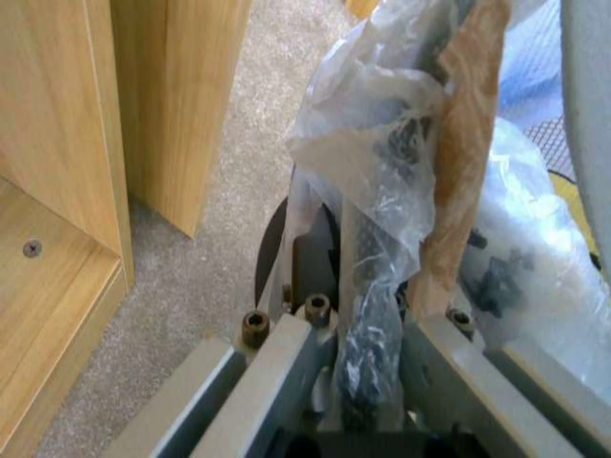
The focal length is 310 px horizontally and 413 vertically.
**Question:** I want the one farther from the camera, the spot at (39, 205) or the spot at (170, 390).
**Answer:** The spot at (39, 205) is further.

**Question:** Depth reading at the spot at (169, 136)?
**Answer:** The depth is 13.4 inches.

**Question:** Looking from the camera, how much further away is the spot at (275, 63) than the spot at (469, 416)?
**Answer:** About 25.0 inches further away.

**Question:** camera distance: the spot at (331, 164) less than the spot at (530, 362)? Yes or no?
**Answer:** No

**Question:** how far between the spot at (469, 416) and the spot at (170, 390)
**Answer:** Approximately 2.8 inches.

